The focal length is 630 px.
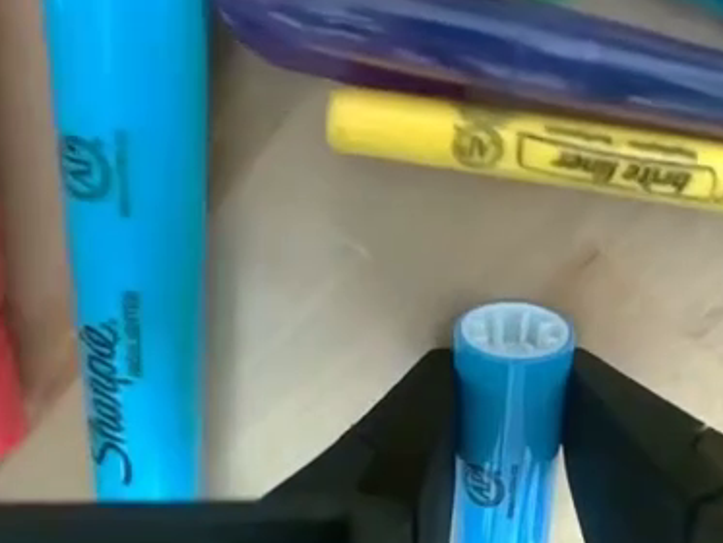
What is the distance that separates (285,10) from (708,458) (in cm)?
7.1

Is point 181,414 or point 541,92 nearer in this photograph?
point 541,92

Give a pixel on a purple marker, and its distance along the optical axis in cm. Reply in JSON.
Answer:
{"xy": [537, 51], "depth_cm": 7.6}

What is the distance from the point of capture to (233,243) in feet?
0.342

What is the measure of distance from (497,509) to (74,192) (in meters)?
0.075

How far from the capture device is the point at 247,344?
113 millimetres

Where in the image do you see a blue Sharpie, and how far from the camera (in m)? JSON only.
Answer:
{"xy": [125, 191], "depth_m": 0.084}

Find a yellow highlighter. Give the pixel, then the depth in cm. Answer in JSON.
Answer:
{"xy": [683, 175], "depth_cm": 8.0}

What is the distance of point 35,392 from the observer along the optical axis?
123mm

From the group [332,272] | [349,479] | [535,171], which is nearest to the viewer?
[349,479]

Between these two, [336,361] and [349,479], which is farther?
[336,361]

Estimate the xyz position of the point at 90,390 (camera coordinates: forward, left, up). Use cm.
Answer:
(10.0, 4.0, -1.8)

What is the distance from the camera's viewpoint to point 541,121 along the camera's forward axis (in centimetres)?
8.3

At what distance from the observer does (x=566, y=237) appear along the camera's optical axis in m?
0.096

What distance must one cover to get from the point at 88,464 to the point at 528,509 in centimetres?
8.5

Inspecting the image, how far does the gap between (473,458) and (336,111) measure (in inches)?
2.17

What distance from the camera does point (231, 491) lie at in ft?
0.423

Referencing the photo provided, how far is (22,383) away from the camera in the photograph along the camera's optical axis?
0.122 meters

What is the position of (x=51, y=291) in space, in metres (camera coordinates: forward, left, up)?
(0.113, 0.051, -0.003)

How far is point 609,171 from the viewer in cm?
8.1
